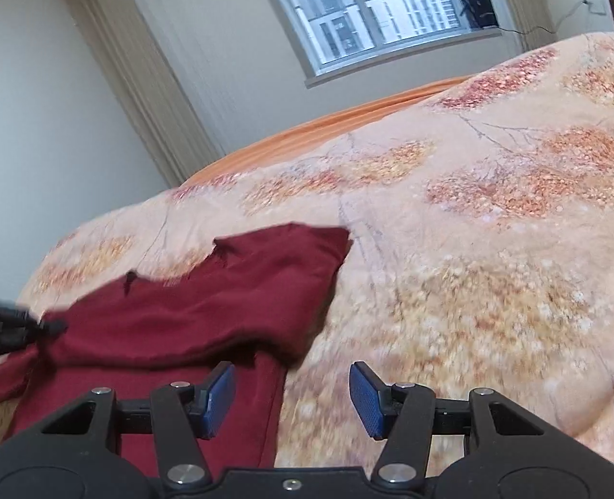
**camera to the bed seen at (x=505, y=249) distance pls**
0.26 meters

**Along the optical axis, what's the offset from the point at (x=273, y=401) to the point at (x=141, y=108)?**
2.24 meters

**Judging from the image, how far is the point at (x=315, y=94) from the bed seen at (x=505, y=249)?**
2.49 meters

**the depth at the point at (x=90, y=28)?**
2.08 meters

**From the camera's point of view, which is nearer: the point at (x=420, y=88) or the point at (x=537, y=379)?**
The point at (x=537, y=379)

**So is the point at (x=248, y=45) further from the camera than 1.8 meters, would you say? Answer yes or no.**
Yes

